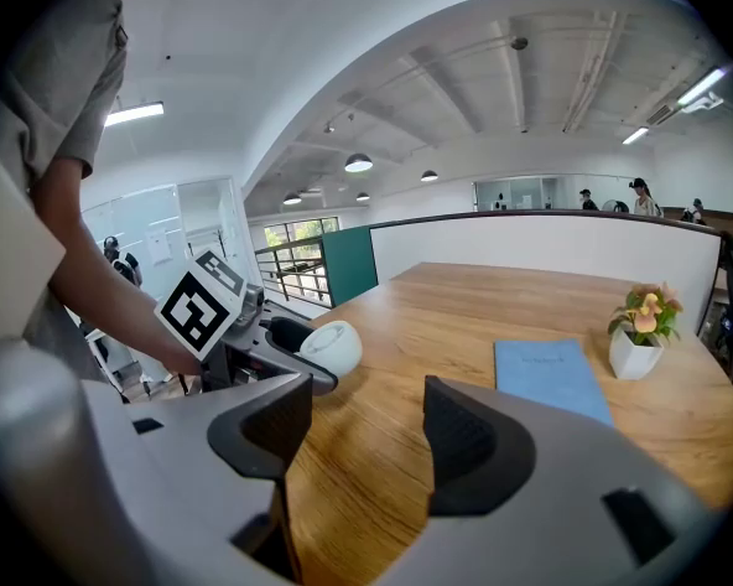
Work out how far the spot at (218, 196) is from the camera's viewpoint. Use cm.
317.6 cm
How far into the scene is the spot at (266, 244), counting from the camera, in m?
5.115 m
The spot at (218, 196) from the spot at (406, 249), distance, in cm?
446.7 cm
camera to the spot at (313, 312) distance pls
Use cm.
226.2 cm
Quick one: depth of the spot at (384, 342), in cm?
37.7 cm
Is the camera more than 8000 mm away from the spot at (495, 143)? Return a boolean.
false
